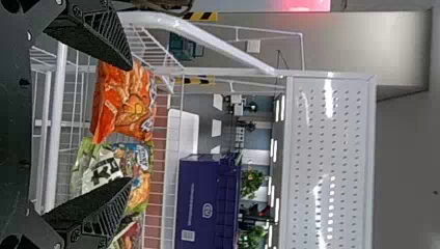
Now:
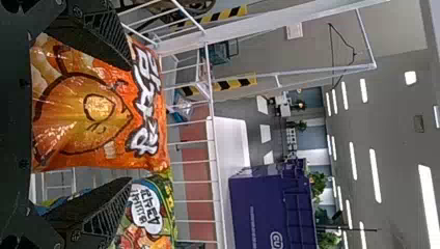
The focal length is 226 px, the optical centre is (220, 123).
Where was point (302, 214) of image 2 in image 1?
[229, 192]
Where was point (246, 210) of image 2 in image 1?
[189, 185]
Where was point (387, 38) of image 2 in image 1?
[320, 70]
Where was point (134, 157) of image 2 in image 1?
[138, 131]
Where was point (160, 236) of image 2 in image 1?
[146, 172]
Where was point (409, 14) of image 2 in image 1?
[337, 55]
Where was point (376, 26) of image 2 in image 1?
[314, 58]
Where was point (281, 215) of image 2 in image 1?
[214, 191]
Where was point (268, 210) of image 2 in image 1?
[205, 187]
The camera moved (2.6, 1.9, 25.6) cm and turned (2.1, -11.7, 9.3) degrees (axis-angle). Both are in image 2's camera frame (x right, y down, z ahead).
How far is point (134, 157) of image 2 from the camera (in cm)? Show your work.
In image 1: (138, 131)
Lens distortion: small
Without the rotation = (138, 131) rotated by (-2.1, 11.7, -9.3) degrees = (190, 148)
Shift in x = 190 − 134 = 56 px
Pixels from centre = 190 − 220 = -30 px
Depth = (focal length × move right − pixels from centre × move ahead) / shift = (226 × 2.6 − (-30) × 25.6) / 56 = (587.6 − (-768)) / 56 = 1355.6 / 56 = 24.2 cm
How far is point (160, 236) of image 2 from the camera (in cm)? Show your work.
In image 1: (146, 172)
Lens distortion: small
Without the rotation = (146, 172) rotated by (-2.1, 11.7, -9.3) degrees = (203, 186)
Shift in y = 186 − 236 = -50 px
Pixels from centre = 186 − 123 = 63 px
Depth = (focal length × move down − pixels from centre × move ahead) / shift = (226 × 1.9 − 63 × 25.6) / (-50) = (429.4 − 1612.8) / (-50) = -1183.4 / (-50) = 23.7 cm
